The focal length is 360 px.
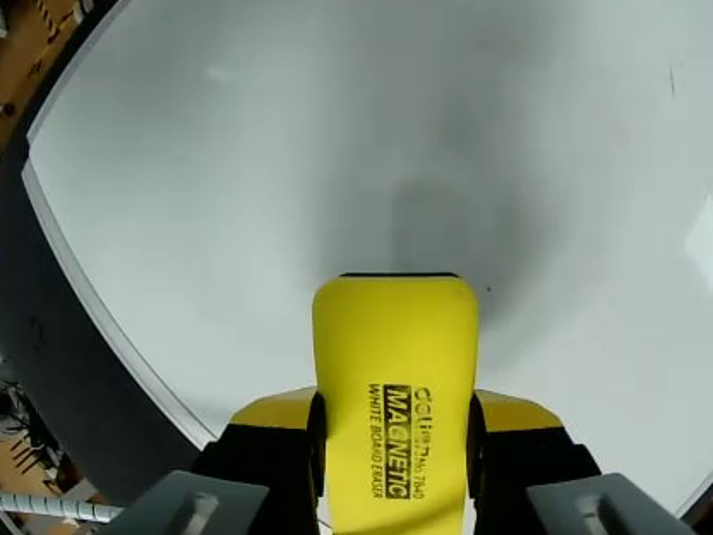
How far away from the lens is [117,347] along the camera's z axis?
0.181 m

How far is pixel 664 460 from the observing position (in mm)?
148

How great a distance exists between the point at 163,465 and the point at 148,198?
166mm

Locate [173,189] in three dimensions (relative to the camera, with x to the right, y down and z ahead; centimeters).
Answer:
(-9.6, -3.8, 16.8)

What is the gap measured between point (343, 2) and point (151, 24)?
12.8cm

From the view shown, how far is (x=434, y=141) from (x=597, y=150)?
0.274ft

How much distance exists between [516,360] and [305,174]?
0.430ft

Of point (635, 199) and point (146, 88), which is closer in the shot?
point (635, 199)

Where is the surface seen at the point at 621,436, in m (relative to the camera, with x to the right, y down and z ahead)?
(0.148, 0.103, 0.151)

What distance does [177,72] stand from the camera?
16.4 centimetres

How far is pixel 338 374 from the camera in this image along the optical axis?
0.102m

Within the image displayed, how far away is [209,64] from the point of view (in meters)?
0.161

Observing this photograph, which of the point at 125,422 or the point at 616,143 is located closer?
the point at 616,143

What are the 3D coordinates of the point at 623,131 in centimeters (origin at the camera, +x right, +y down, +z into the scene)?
(13.5, -6.8, 13.8)

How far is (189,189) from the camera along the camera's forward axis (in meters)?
0.167

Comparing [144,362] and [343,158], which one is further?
[144,362]

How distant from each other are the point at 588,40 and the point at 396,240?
6.02 inches

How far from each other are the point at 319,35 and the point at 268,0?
43 millimetres

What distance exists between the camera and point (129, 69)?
168 mm

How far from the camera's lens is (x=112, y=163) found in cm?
17.3

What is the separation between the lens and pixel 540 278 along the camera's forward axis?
150 mm
